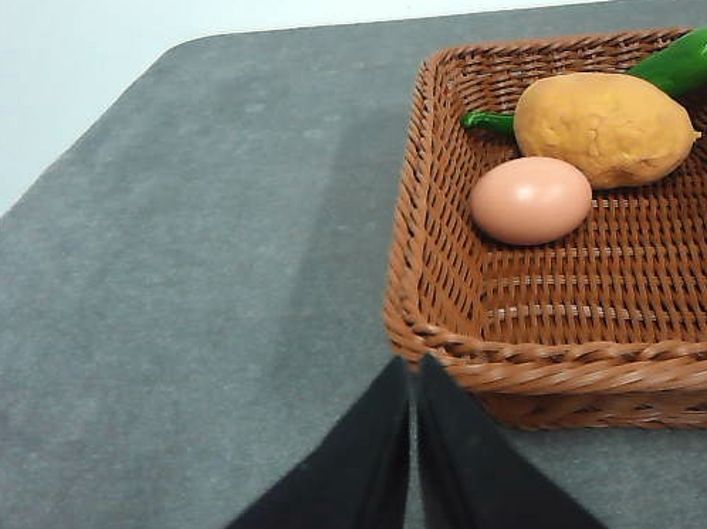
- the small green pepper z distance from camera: 36.9 centimetres
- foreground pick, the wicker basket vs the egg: The wicker basket
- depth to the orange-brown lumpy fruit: 32.6 centimetres
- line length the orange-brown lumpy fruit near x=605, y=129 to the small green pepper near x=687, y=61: 8.6 centimetres
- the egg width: 5.9 centimetres
